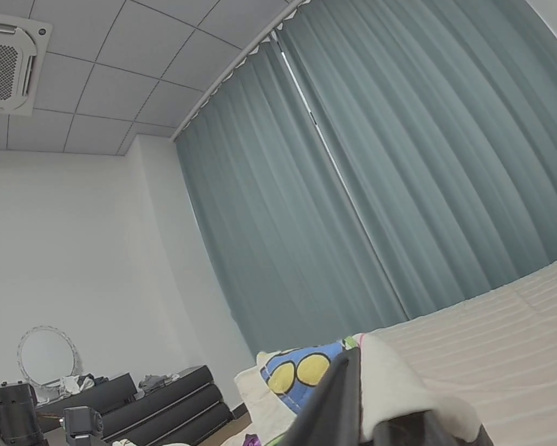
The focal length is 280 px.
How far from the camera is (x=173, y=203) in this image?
9.435 ft

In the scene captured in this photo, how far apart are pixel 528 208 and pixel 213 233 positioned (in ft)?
8.585

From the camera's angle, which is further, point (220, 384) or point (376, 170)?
point (220, 384)

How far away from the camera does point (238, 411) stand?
90.63 inches

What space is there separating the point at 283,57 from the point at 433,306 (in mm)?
2186

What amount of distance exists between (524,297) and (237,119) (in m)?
2.472

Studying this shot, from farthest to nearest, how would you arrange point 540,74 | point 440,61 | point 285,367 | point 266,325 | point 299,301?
point 266,325, point 299,301, point 440,61, point 540,74, point 285,367

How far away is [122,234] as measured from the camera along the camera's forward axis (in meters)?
2.779

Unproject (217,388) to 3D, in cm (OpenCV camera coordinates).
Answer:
(-59.8, 143.2, 233.4)

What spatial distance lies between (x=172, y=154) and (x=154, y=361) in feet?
6.857

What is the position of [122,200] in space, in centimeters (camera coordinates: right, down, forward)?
(-167.9, -21.7, 293.2)

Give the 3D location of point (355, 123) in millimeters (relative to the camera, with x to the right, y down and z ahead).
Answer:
(491, -660, 1745)

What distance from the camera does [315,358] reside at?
0.101 meters

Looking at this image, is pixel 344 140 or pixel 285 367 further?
pixel 344 140

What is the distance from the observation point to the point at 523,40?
984 millimetres

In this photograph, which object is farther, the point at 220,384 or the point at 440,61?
the point at 220,384

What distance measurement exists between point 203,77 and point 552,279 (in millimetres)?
2984

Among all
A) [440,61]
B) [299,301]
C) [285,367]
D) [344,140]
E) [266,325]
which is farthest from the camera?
[266,325]

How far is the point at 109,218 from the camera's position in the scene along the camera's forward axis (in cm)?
275.4

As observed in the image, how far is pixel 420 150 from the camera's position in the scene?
1.484 metres

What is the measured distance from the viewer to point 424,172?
1.485 metres

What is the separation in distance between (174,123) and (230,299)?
76.09 inches

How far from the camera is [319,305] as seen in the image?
2076mm
